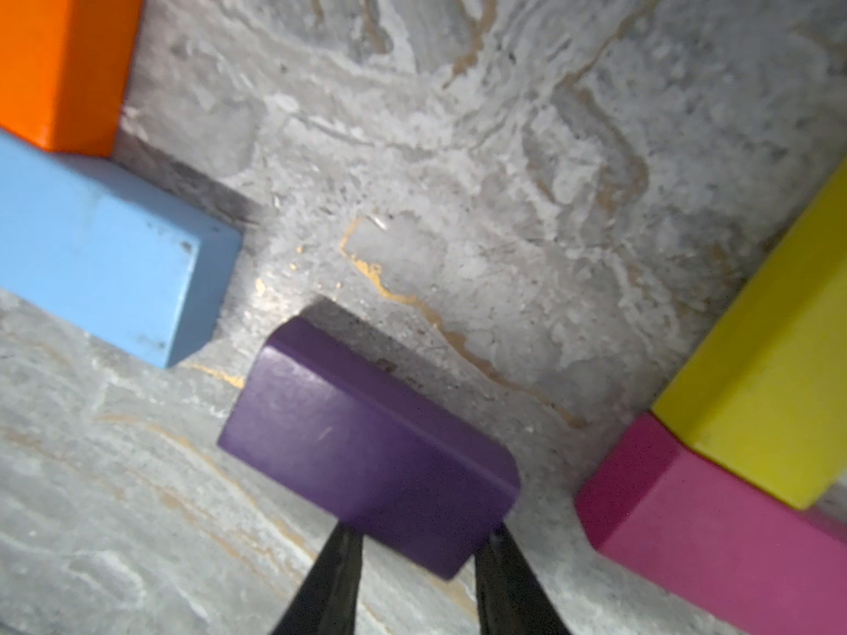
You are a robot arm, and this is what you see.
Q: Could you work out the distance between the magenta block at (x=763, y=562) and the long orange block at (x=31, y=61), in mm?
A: about 162 millimeters
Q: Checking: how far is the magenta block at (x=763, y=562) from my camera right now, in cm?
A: about 7.5 centimeters
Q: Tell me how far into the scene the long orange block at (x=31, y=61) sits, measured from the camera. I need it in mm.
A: about 62 millimeters
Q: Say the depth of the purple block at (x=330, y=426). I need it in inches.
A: about 3.0 inches
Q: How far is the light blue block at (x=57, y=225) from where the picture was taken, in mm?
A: about 69 millimeters
